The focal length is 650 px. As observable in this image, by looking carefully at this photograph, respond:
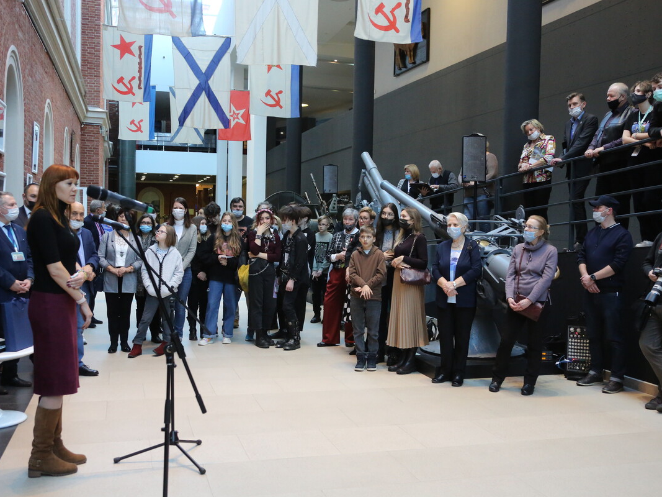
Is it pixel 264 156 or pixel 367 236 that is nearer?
pixel 367 236

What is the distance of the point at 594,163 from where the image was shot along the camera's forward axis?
7.38 metres

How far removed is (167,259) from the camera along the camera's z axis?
804 cm

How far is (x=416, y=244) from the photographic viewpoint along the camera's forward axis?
7.03 metres

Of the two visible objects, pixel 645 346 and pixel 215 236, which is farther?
pixel 215 236

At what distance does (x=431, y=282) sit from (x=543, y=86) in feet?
20.4

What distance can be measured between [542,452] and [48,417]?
3211 millimetres

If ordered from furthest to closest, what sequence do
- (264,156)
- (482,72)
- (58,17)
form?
(264,156), (482,72), (58,17)

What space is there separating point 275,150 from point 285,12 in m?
22.5

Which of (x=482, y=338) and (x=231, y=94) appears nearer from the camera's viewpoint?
(x=482, y=338)

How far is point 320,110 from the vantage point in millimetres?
33208

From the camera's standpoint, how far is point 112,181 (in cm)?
4192

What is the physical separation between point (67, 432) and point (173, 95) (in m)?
11.4

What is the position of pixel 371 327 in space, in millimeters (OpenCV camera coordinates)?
(458, 883, 7281)

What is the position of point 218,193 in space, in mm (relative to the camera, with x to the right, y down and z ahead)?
(-4790, -2344, 28005)

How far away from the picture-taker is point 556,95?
1137 cm

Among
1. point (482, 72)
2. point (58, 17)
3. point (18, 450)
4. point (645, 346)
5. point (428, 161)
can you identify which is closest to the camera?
point (18, 450)

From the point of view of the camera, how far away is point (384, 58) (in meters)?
18.5

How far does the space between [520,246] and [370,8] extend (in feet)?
15.4

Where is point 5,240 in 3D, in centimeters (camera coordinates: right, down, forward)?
(-290, -7, 589)

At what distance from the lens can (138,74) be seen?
1261 cm

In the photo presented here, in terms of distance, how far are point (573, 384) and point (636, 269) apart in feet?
4.38

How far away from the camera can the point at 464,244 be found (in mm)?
6705
